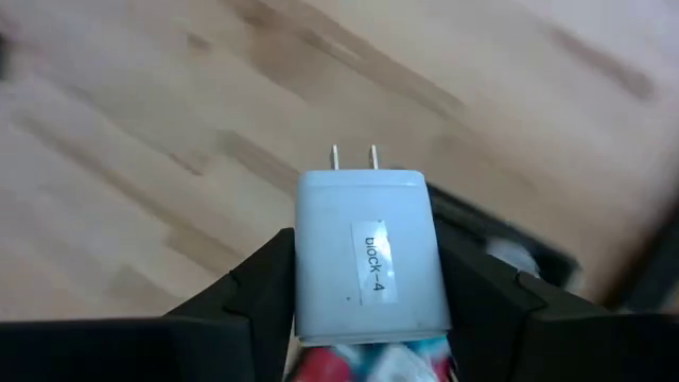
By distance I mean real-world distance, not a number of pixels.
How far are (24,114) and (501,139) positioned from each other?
356mm

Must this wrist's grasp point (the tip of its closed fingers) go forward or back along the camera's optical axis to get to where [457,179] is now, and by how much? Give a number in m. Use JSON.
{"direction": "forward", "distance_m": 0.127}

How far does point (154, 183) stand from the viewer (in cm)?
25.9

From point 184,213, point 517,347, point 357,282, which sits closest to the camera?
point 517,347

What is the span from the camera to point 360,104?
0.241m

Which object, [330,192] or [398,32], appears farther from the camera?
[398,32]

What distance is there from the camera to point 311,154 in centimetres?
24.6

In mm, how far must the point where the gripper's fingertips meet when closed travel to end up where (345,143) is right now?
144

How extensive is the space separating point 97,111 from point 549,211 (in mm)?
335

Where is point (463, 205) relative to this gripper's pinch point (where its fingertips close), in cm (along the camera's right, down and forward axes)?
(6.3, -1.0, 9.0)

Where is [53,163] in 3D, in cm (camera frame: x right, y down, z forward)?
(-22.0, -2.1, 26.6)

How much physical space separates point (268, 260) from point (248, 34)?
213 millimetres

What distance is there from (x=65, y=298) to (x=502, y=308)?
326mm

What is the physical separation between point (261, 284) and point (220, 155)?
0.658ft

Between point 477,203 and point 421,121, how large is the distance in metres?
0.068

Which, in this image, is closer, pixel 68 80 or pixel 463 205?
pixel 463 205

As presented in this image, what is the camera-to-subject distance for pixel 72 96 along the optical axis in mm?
261

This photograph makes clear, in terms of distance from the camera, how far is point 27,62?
10.38 inches

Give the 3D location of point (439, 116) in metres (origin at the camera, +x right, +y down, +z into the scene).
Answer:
(0.071, -0.051, 0.236)

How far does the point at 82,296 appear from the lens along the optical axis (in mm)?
269

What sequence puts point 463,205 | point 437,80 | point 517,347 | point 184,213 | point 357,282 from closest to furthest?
point 517,347, point 357,282, point 463,205, point 437,80, point 184,213

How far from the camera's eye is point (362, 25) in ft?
0.781

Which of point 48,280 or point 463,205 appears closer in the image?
point 463,205

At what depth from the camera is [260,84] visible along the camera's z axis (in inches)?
9.72

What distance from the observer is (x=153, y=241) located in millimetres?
261

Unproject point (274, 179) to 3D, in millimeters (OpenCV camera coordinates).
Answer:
(-45, -8, 249)

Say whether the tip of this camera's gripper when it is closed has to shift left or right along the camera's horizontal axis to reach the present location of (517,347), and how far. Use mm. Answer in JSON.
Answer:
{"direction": "right", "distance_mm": 22}
